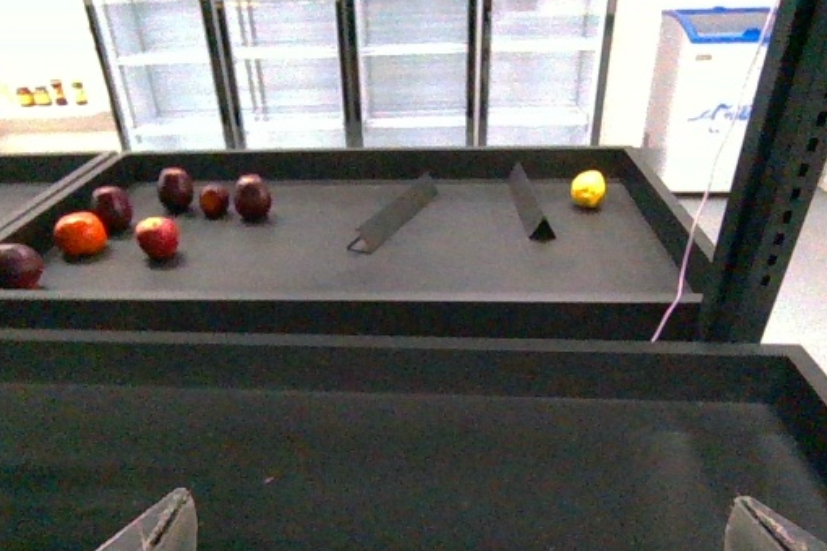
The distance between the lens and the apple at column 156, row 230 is 114.4 cm.
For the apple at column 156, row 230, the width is 7.3 cm.
